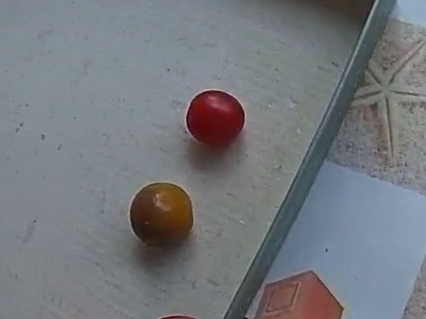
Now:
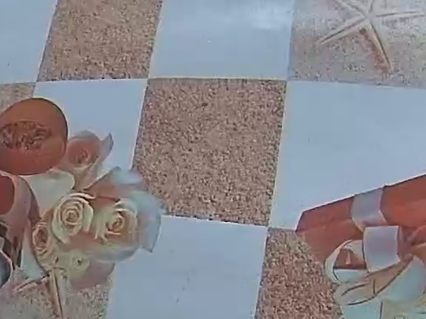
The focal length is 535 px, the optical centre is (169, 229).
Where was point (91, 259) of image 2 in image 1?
out of view
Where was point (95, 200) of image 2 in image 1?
out of view
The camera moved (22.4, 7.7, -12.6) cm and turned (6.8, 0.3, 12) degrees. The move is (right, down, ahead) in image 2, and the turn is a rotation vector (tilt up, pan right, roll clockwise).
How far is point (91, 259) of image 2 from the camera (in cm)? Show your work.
In image 1: out of view, so can't triangulate
Depth by eye ≈ 24.1 cm
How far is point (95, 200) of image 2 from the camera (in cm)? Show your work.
In image 1: out of view, so can't triangulate
Depth by eye ≈ 24.5 cm
